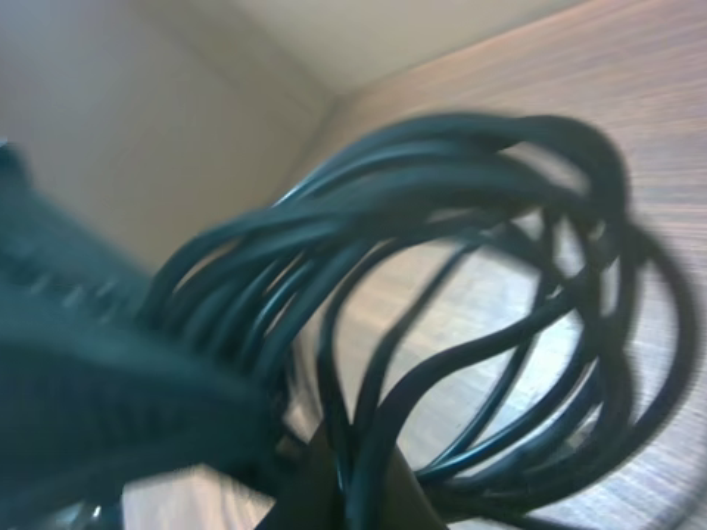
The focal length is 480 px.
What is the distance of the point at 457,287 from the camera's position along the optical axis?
393 mm

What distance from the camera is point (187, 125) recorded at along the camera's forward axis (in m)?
0.852

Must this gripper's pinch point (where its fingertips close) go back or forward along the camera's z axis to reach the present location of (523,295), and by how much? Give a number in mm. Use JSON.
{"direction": "forward", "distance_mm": 241}

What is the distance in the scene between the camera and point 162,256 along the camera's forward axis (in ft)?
2.847

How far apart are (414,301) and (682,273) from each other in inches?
8.17

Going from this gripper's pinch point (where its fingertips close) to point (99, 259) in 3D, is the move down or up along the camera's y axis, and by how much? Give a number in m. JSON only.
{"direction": "up", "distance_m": 0.036}

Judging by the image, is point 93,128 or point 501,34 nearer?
point 501,34

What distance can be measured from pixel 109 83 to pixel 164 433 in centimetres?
87.1

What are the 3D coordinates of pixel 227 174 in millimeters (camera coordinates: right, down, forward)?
(-235, -169, 893)

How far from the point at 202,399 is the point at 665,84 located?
15.24 inches

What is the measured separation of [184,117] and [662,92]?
0.743m

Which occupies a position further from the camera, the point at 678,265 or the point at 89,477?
the point at 678,265

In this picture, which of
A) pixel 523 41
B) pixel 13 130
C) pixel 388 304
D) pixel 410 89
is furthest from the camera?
pixel 13 130

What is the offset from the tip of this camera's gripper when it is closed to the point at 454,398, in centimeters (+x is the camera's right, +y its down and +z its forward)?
(7.1, 5.9, 24.1)

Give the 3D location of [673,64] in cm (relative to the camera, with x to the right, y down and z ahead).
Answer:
(23.1, -14.5, 33.9)

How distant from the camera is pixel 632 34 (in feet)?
1.269

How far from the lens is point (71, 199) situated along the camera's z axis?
2.608ft

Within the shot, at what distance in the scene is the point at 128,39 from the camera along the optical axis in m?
0.795

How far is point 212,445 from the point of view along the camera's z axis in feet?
0.273

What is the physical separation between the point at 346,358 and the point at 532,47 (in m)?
0.373

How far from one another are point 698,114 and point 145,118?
2.609ft

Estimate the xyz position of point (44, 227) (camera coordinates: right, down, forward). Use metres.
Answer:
(-0.060, -0.007, 0.092)

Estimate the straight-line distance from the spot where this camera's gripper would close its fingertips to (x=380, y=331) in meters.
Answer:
0.348

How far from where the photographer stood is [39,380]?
73 mm

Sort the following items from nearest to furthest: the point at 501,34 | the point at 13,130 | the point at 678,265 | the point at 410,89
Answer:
the point at 678,265 < the point at 501,34 < the point at 410,89 < the point at 13,130

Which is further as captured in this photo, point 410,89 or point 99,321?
point 410,89

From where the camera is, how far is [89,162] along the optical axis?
797 millimetres
